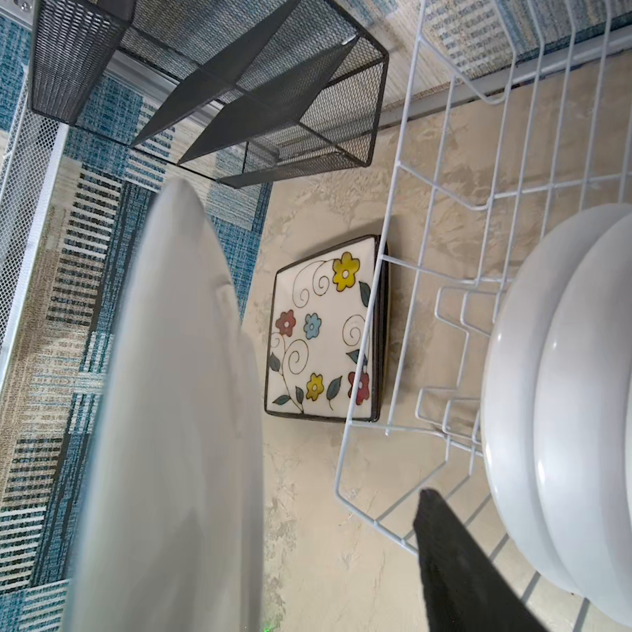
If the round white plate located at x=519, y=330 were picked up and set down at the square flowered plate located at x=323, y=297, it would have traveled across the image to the left.
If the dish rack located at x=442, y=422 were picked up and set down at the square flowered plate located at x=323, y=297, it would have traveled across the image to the left.
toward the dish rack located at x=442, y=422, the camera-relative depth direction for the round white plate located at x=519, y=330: farther
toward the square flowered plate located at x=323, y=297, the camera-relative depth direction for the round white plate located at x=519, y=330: farther
